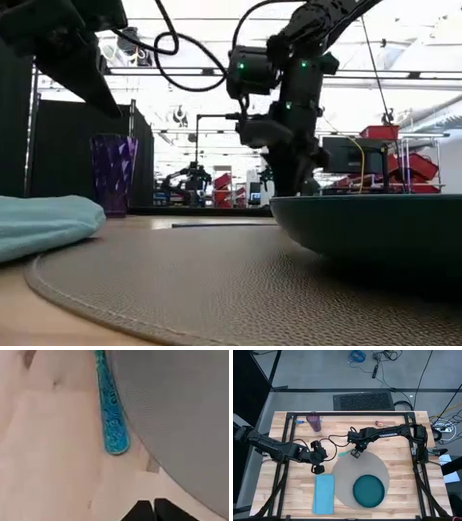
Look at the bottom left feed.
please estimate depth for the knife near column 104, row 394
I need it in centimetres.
Roughly 27.4 centimetres
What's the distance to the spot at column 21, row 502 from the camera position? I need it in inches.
Roughly 10.0 inches
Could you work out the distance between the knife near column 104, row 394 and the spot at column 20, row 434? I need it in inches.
Roughly 3.1 inches
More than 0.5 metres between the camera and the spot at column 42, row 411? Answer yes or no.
No
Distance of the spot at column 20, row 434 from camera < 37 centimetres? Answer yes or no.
Yes
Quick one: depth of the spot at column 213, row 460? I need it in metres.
Roughly 0.237 metres
